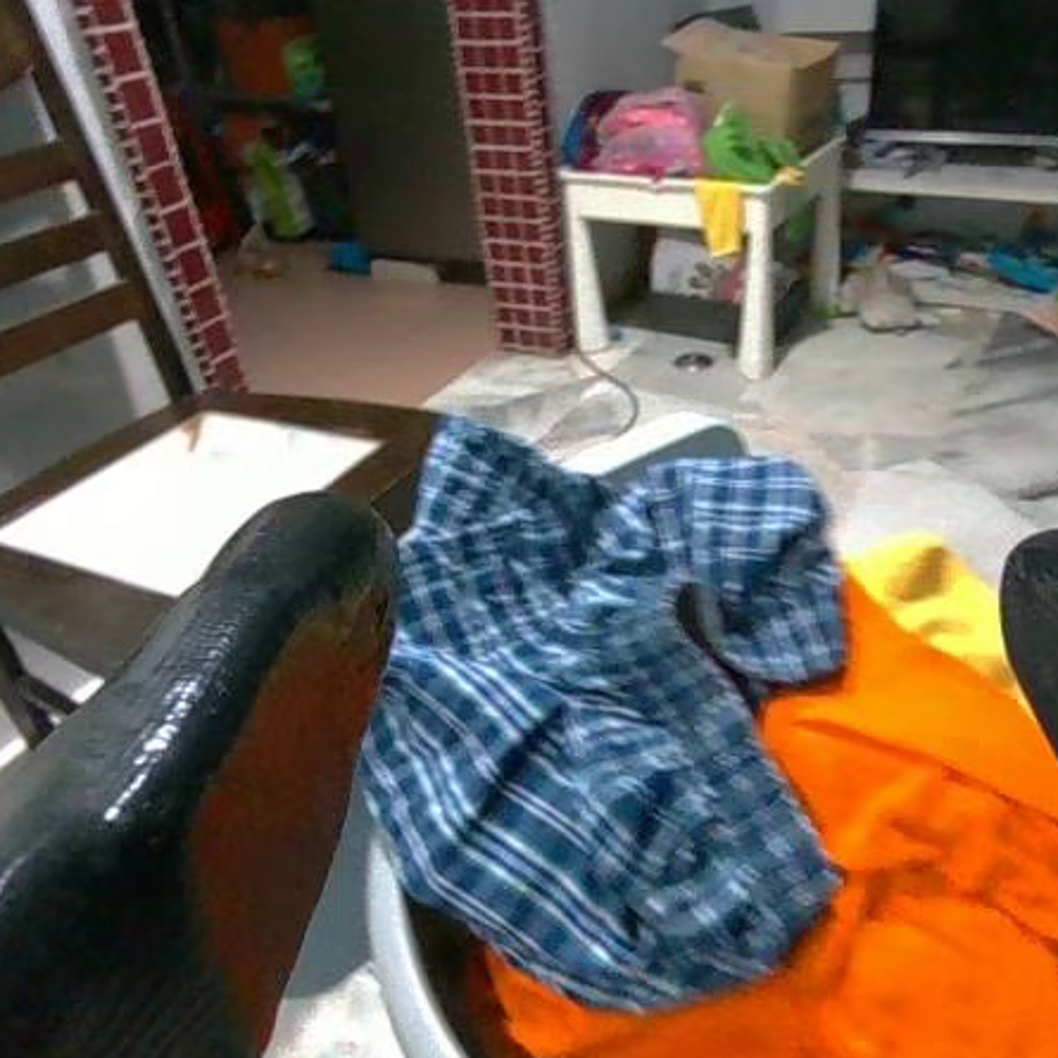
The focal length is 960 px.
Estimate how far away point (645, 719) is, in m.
0.387
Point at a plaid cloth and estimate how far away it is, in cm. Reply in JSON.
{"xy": [576, 795], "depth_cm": 36.8}
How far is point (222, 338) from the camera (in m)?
1.271
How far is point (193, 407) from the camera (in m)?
1.113
